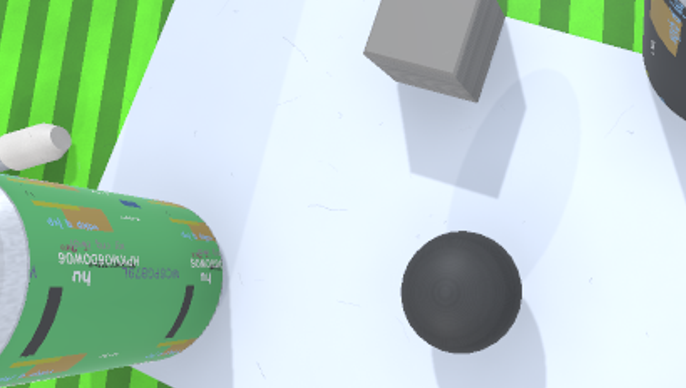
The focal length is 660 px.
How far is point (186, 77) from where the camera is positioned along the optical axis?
350 millimetres

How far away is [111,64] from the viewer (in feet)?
1.22

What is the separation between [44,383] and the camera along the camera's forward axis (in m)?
0.36

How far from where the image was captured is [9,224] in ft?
0.76

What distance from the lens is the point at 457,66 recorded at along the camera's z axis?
0.25 m

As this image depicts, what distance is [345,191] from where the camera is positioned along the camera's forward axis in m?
0.31
